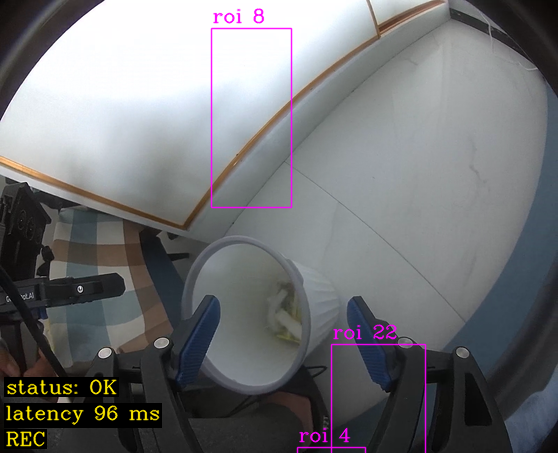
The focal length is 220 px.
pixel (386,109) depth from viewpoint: 43.3 cm.
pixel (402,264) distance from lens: 36.8 cm.
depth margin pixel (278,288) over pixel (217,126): 8.4 cm.
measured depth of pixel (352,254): 41.9 cm.
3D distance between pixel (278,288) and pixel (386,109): 52.0 cm.
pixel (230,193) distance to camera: 49.4 cm.
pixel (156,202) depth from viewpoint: 38.5 cm.
